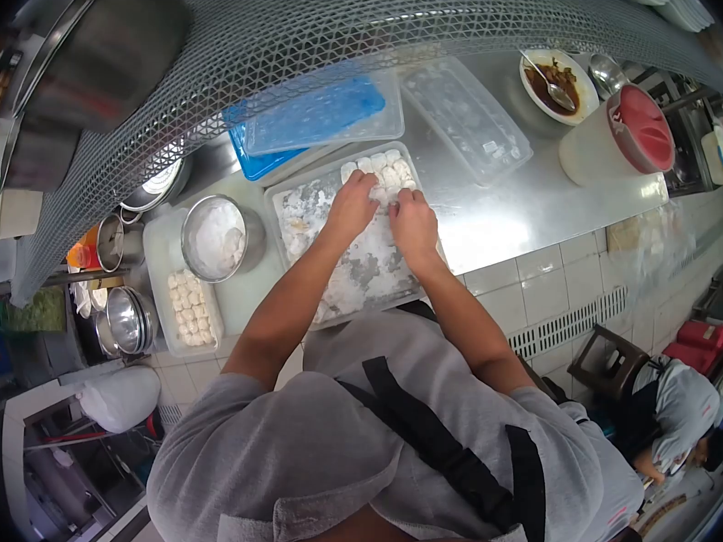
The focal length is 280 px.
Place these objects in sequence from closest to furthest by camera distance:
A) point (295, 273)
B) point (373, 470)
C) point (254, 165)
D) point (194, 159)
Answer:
point (373, 470)
point (295, 273)
point (254, 165)
point (194, 159)

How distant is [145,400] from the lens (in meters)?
1.376

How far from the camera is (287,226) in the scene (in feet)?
1.760

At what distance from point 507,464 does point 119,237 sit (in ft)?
3.114

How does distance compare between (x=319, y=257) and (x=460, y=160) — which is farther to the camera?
(x=460, y=160)

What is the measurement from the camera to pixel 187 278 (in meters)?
0.557

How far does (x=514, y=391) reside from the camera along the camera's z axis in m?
0.276

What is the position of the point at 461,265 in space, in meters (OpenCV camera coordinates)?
(0.197, -0.010, 0.534)

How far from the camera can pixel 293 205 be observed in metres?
0.559

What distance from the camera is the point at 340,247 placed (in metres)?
0.430

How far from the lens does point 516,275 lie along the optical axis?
1.310 meters

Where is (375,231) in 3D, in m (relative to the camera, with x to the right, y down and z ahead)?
(0.028, -0.077, 0.542)

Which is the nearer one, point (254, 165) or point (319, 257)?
point (319, 257)

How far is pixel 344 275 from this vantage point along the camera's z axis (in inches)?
21.82

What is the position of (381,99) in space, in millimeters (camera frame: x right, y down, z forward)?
(35, -307, 435)

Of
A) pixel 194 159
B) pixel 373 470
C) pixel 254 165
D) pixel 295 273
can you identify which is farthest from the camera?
pixel 194 159

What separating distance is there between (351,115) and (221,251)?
364mm

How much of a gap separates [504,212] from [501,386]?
0.370 meters

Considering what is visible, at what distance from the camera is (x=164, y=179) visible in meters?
0.545

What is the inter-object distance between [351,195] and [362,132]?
12.1 centimetres

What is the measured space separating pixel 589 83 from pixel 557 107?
0.150 meters

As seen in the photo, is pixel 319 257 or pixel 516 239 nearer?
pixel 319 257

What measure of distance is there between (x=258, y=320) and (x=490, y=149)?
1.788 feet
